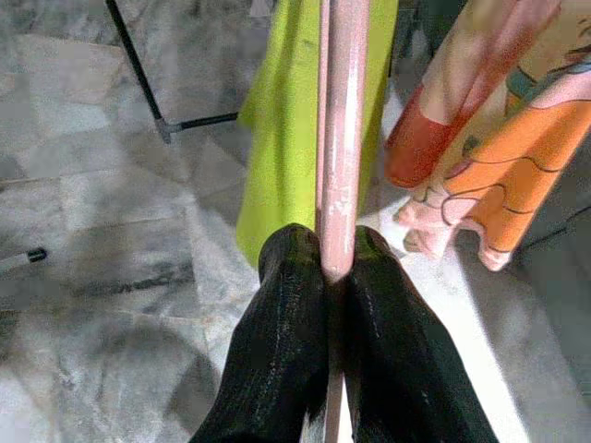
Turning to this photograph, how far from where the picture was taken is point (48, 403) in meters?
0.70

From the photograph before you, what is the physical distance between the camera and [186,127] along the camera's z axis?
0.88 metres

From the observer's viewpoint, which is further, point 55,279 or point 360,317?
point 55,279

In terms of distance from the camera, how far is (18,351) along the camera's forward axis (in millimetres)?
743

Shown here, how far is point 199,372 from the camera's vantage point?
71.4cm

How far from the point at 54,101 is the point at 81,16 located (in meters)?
0.29

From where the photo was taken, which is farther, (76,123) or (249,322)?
(76,123)

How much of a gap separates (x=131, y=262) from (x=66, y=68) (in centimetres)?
57.9

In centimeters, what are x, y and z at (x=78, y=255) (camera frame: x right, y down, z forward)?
(-47.6, 8.0, 81.1)

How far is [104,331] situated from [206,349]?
8.38 inches

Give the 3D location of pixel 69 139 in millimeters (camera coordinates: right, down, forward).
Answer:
(-551, -192, 904)

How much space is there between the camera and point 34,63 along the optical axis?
0.98 metres

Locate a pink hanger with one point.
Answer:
(341,139)

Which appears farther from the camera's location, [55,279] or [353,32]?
[55,279]

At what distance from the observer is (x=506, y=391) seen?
27.41 inches

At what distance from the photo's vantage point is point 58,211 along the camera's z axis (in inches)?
33.29

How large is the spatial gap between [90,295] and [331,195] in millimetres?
846

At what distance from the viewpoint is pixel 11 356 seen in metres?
0.74
